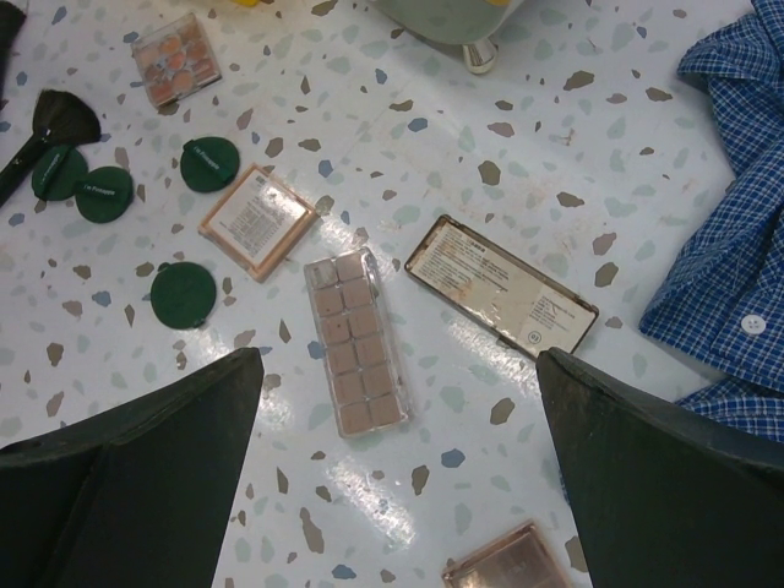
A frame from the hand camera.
Prompt: If the robot picked up the palette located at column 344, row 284, would it need to carry it left or right to reach the round green disc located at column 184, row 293?
Response: left

Prompt: Does a forward move of 20 centimeters leave the gripper's fingertips short of the round green disc? Reply YES or NO.
Response: NO

